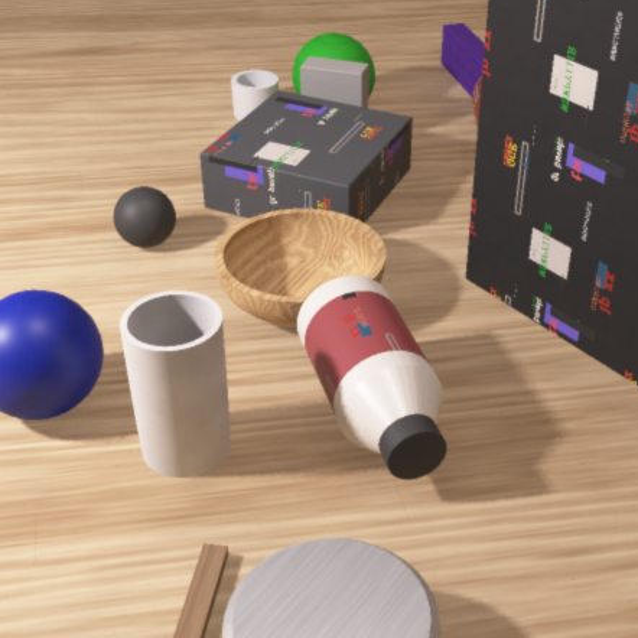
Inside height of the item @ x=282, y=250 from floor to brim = 3.0 centimeters
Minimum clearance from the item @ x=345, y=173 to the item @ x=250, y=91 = 3.5 centimeters
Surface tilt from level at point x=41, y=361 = 61°
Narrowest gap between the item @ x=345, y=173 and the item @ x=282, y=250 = 1.8 centimeters
